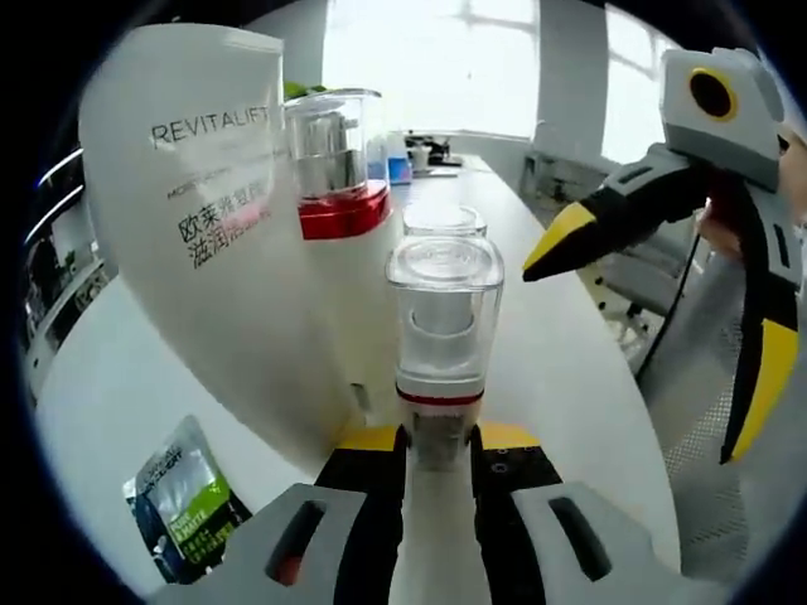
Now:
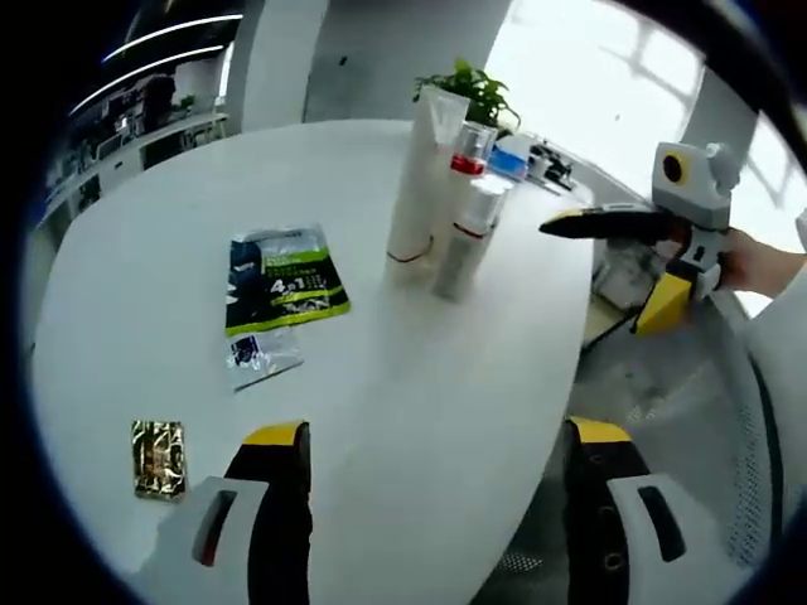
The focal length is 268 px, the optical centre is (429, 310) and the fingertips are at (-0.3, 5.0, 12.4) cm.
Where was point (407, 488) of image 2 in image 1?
out of view
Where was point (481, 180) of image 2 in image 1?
[398, 233]
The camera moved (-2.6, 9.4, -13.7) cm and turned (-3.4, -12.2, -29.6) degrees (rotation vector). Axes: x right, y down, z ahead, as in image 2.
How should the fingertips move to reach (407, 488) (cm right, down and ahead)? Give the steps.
Same point in image 1: out of view, so can't triangulate
Depth by eye: about 14.5 cm
Right of the camera: about -1.4 cm
Down from the camera: about 11.5 cm
Offset = (right, down, depth) - fingertips = (-1.4, 11.5, 14.5) - (-0.3, 5.0, 12.4) = (-1.1, 6.5, 2.1) cm
Between the fingers? no
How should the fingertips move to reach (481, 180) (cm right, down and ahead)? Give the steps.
Same point in image 1: (398, 233)
Lens distortion: too large to triangulate
Depth by eye: about 21.2 cm
Right of the camera: about 4.5 cm
Down from the camera: about -11.4 cm
Offset = (right, down, depth) - fingertips = (4.5, -11.4, 21.2) - (-0.3, 5.0, 12.4) = (4.8, -16.4, 8.8) cm
Between the fingers? no
